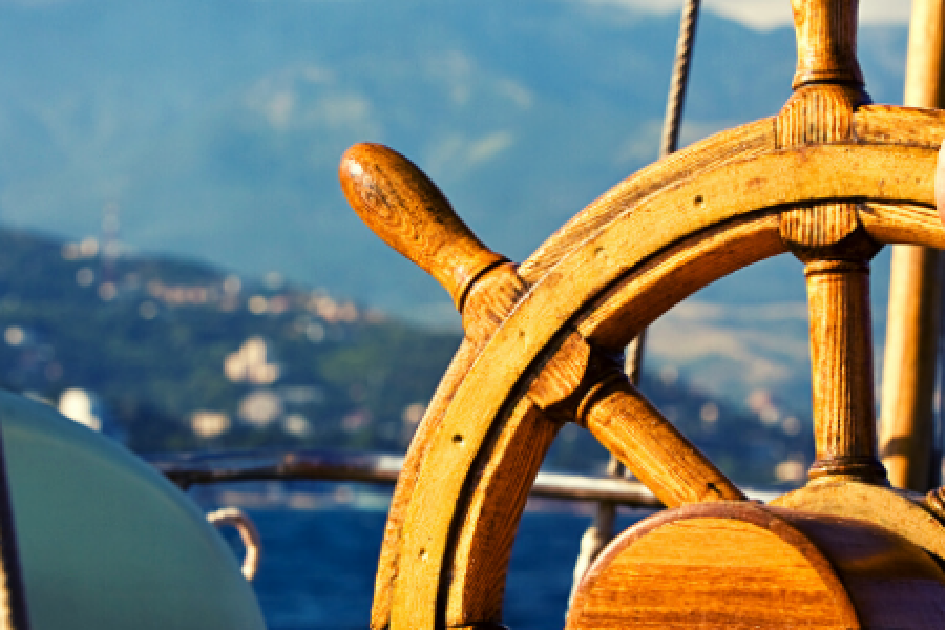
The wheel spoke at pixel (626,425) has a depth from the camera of 1.84 m.
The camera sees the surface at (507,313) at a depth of 1.83 m.
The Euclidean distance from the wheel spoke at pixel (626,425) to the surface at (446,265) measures 0.22 m.
